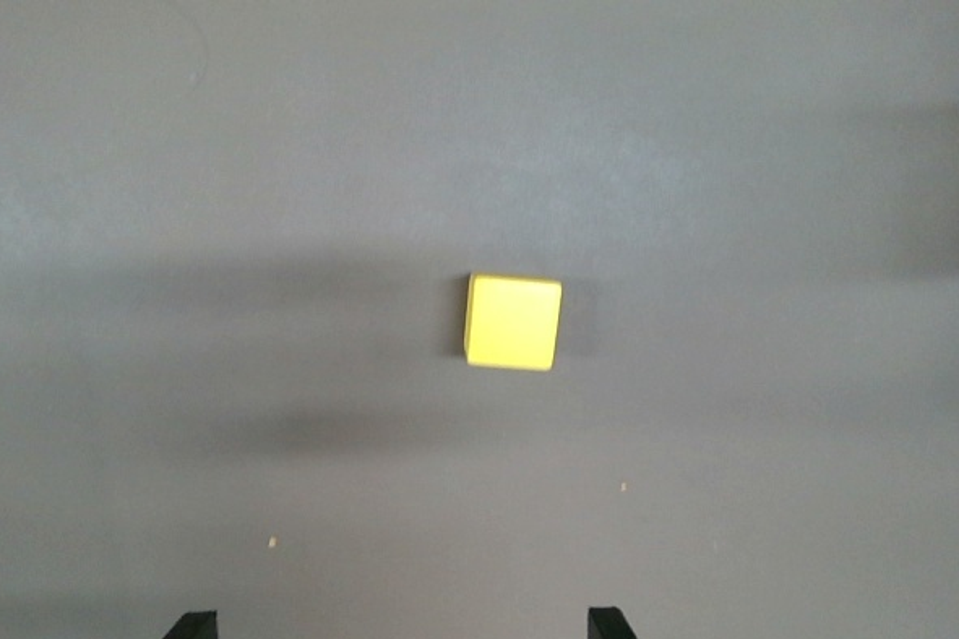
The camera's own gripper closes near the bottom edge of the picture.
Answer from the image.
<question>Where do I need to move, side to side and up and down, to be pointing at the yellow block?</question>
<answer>5.0 centimeters to the right, 8.4 centimeters up</answer>
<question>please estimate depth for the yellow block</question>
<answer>35.5 centimeters</answer>
